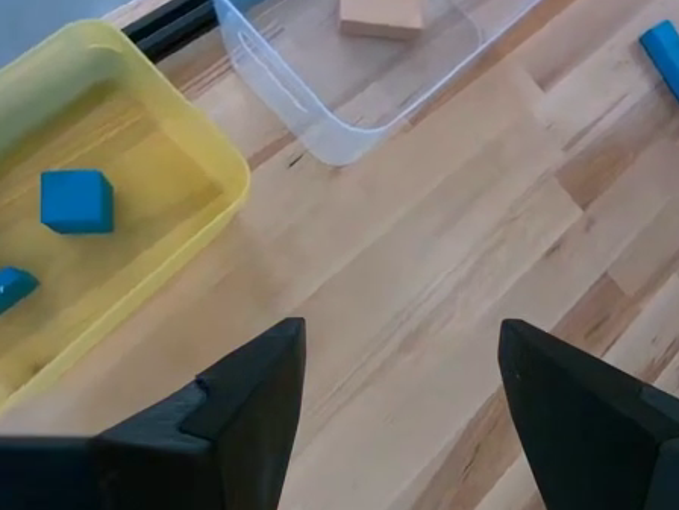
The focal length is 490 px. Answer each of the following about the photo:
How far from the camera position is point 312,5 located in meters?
0.357

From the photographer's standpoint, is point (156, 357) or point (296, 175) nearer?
point (156, 357)

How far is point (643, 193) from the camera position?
384 mm

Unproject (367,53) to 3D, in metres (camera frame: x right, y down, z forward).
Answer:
(0.021, -0.147, 0.359)

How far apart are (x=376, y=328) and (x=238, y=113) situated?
0.171 m

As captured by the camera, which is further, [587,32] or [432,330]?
[587,32]

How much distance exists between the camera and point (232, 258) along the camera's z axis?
1.038 ft

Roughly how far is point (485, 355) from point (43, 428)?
0.274 meters

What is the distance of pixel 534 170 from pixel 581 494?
331 mm

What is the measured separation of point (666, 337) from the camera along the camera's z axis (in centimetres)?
36.6

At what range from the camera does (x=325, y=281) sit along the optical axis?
1.065 ft

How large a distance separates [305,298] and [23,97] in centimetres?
19.2

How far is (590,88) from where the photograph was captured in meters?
0.392

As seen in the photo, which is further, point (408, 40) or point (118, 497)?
point (408, 40)

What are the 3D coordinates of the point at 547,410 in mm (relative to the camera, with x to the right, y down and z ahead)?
(37, 27, 84)

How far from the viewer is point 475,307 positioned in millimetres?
341

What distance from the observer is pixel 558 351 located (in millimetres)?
86
